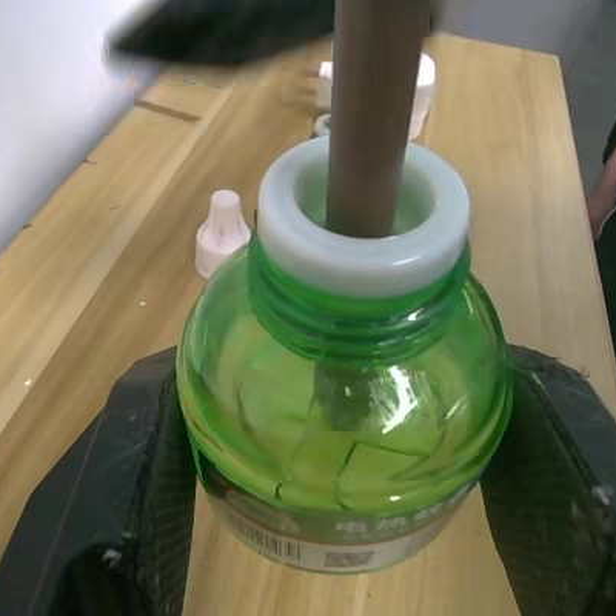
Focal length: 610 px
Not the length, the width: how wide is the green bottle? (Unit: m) 0.040 m
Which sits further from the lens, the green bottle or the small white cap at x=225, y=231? the small white cap
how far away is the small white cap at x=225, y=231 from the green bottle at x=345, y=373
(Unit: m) 0.215 m
